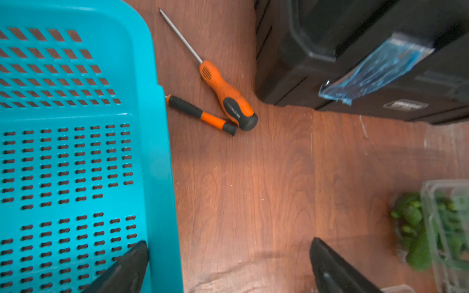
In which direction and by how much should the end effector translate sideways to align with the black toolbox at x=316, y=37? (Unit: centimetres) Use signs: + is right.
6
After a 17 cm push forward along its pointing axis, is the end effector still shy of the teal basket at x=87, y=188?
Nope.
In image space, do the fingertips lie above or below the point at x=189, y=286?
Above.
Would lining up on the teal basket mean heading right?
Nope.
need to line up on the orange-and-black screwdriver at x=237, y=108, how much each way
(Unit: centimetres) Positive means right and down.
(1, -4)
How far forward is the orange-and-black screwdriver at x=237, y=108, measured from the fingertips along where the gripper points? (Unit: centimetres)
14
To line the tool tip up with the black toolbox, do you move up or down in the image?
up
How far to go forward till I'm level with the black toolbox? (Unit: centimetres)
9
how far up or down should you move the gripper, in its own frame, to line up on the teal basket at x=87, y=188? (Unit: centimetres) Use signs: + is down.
2
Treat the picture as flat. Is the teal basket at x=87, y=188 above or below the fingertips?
Above.
